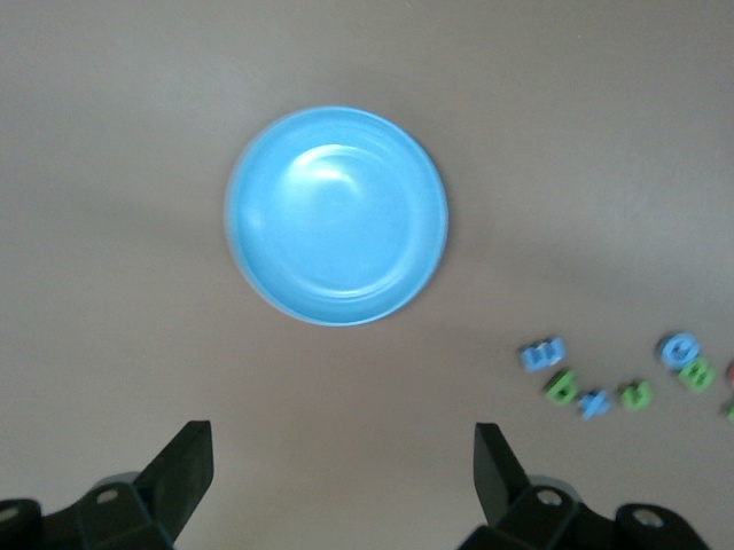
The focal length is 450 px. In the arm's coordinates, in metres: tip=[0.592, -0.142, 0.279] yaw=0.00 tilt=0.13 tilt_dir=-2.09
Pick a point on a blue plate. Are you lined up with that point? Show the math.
Blue plate: pixel (335, 209)
Spot straight below the gripper: (377, 290)
Gap right in the picture ~ -0.037 m
Gap up in the picture ~ 0.077 m
Picture right, in the arm's axes = (cos(yaw), sin(yaw)) = (cos(0.00), sin(0.00)) = (1.000, 0.000)
Picture up, in the arm's axes = (-sin(yaw), cos(yaw)) = (0.000, 1.000)
Move = gap right * picture right + gap up * picture up = -0.037 * (1.000, 0.000) + 0.077 * (0.000, 1.000) = (-0.037, 0.077) m
Target = tip + move = (0.592, -0.142) + (-0.037, 0.077) = (0.555, -0.065) m
Length of the move = sqrt((-0.037)**2 + 0.077**2) = 0.085 m
Lined up (within 0.02 m)? 0.085 >= 0.02, so no
